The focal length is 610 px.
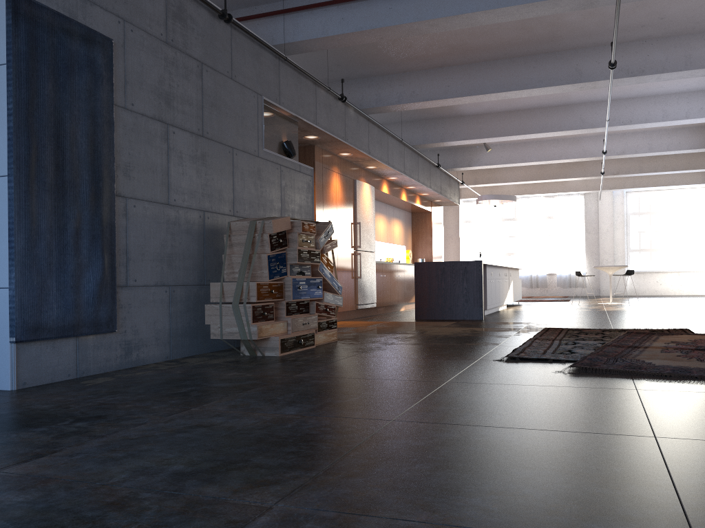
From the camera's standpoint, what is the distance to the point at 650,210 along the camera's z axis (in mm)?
21855

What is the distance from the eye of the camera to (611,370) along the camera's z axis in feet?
13.7

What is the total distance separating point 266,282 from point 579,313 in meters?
7.32

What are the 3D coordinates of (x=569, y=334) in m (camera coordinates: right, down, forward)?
(2.12, 0.64, 6.78)

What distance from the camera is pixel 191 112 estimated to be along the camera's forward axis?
554 cm

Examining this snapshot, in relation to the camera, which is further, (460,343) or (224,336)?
(460,343)

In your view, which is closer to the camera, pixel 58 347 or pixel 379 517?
pixel 379 517

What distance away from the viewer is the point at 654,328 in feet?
24.2

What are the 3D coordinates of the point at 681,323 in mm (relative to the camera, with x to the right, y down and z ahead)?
(4154, 634, 8363)

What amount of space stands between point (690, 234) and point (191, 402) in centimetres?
2182

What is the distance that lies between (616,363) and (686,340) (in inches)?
75.5

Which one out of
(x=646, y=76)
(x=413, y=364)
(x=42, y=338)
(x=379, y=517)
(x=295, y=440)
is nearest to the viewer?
(x=379, y=517)

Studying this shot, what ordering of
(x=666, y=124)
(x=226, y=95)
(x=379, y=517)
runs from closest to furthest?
(x=379, y=517)
(x=226, y=95)
(x=666, y=124)

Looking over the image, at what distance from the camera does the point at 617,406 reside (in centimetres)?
302

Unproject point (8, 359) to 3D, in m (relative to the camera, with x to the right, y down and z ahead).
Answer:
(-2.30, 0.52, 3.80)

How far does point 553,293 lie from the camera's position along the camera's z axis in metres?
22.7

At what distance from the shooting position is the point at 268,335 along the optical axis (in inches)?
210

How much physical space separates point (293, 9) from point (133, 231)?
3.62m

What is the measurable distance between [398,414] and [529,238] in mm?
20940

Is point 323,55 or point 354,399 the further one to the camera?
point 323,55

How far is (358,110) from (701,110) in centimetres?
628

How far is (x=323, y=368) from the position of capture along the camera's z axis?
14.8 feet

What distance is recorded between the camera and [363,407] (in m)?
3.10
